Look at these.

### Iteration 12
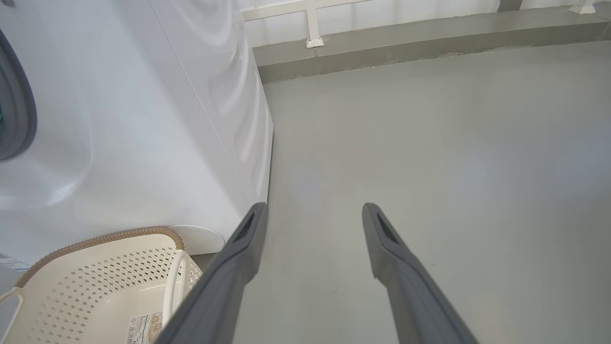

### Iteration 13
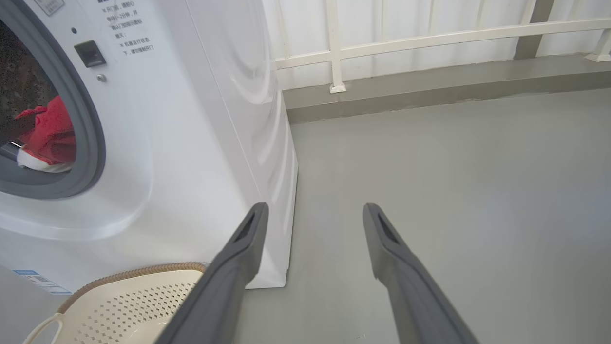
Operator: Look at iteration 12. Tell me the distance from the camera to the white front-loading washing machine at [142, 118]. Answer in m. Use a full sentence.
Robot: The white front-loading washing machine at [142, 118] appears at a camera distance of 0.254 m.
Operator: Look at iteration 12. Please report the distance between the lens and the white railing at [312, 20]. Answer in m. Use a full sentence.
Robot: The depth of the white railing at [312, 20] is 1.025 m.
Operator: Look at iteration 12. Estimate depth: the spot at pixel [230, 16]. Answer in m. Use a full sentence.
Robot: Seen from the camera, the spot at pixel [230, 16] lies at a depth of 0.479 m.
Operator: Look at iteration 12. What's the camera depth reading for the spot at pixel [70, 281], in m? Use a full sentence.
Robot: Relative to the camera, the spot at pixel [70, 281] sits at a depth of 0.405 m.
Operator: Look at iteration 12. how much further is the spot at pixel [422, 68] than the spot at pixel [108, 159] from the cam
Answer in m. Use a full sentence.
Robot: The spot at pixel [422, 68] is more remote from the camera than the spot at pixel [108, 159] by 0.648 m.
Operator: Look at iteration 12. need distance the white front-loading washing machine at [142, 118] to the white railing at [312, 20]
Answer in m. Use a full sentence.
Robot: The direct distance between the white front-loading washing machine at [142, 118] and the white railing at [312, 20] works out to 0.975 m.
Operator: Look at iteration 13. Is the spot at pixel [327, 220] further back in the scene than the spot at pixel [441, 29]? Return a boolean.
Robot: False
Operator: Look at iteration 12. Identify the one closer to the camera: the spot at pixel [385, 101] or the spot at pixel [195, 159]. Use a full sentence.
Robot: Of the spot at pixel [385, 101] and the spot at pixel [195, 159], the one in front from the camera's view is the spot at pixel [195, 159].
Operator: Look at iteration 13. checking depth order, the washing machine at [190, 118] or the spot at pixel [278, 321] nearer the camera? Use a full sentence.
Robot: Comparing the washing machine at [190, 118] and the spot at pixel [278, 321], the smaller distance from the camera belongs to the washing machine at [190, 118].
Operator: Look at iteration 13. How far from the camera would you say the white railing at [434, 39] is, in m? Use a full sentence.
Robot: The white railing at [434, 39] lies at roughly 1.044 m from the camera.
